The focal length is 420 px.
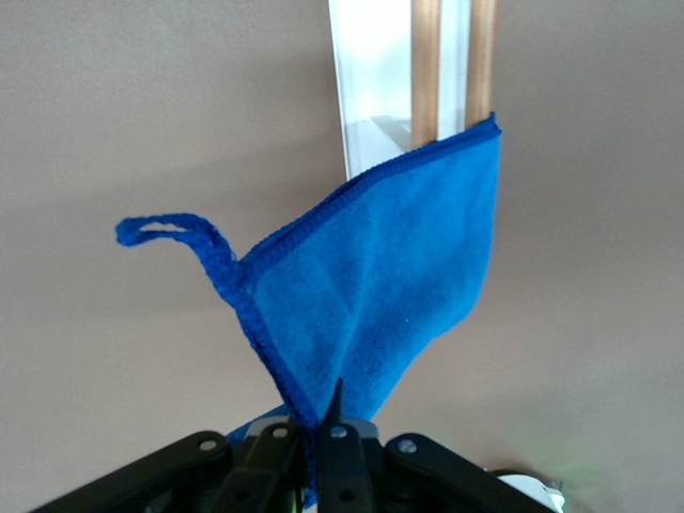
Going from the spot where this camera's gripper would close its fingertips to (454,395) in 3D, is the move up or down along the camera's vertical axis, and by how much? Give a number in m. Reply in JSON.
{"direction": "down", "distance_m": 0.102}

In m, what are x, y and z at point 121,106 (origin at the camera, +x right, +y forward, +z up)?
(-0.175, 0.322, 0.121)

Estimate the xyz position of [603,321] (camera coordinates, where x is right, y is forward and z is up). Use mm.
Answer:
(299, 477, -70)

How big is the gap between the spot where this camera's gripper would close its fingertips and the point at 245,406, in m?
0.343

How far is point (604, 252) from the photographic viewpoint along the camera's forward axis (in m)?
0.434

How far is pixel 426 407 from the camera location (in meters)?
0.508

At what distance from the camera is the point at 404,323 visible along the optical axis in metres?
0.218

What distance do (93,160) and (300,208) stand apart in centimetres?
17.4

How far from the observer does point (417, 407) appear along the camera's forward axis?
506 millimetres

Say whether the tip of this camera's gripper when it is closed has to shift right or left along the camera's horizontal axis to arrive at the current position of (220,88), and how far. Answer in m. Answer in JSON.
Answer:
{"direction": "left", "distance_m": 0.088}

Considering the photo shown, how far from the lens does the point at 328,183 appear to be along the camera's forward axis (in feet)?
1.205

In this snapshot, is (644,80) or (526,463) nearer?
(644,80)

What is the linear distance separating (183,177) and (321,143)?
0.121 m

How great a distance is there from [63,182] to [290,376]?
1.030ft

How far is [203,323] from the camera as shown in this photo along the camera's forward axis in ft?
1.371

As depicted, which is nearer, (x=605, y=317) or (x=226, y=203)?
(x=226, y=203)

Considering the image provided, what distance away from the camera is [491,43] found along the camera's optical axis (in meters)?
0.233

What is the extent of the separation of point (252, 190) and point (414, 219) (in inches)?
7.01

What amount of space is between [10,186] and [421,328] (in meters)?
0.351

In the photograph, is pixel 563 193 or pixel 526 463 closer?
pixel 563 193

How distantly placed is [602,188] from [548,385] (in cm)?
25.3

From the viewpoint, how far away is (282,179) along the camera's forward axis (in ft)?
1.185

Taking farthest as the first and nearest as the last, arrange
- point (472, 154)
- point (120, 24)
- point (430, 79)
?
point (120, 24) > point (472, 154) > point (430, 79)

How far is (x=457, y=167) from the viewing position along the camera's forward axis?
0.256 m

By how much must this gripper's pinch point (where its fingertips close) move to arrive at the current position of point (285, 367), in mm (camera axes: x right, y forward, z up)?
(-10, -24, 26)

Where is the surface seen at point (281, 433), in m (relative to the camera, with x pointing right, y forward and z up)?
(-0.018, 0.118, -0.049)

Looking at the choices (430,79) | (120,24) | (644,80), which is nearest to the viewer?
(430,79)
